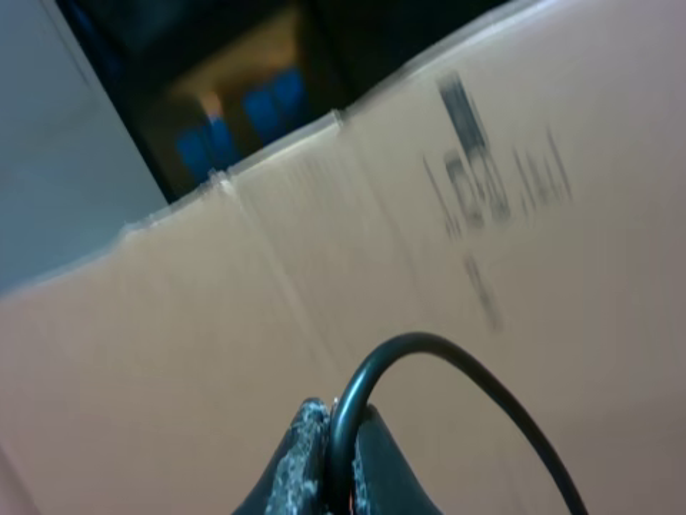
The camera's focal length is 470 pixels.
Which is the more distant of point (33, 22) and point (109, 389)? Answer: point (33, 22)
Estimate the true distance between point (107, 97) and point (618, 455). Use millimetres. Digits only. Answer: 2677
Which sits in front relative to the camera, point (107, 97) or point (618, 455)? Answer: point (618, 455)
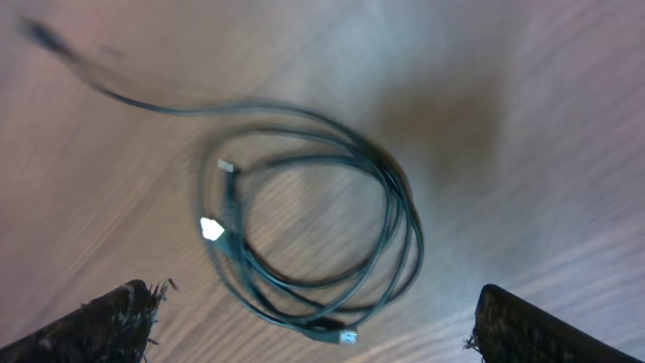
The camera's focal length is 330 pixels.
Which is the more distant of point (148, 58) and point (178, 306)? Answer: point (178, 306)
Estimate the true distance between point (178, 306) and point (117, 53). Use millimetres. Digits only. Answer: 221
Which sits in front relative to the camera, point (110, 33) or point (365, 94)? Answer: point (365, 94)
